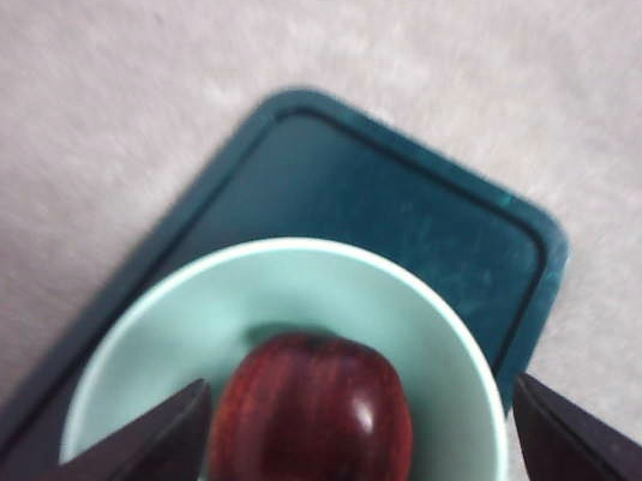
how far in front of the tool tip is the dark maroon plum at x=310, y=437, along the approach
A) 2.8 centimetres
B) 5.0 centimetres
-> A)
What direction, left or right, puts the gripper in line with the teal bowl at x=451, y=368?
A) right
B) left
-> A)
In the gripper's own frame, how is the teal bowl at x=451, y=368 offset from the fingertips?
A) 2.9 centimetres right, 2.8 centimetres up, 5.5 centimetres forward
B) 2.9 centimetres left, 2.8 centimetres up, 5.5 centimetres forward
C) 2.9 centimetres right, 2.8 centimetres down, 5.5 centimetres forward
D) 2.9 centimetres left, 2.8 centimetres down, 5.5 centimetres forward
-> C)
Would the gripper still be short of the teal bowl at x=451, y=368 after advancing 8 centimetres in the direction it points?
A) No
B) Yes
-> A)
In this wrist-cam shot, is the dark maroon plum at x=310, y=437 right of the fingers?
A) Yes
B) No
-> B)
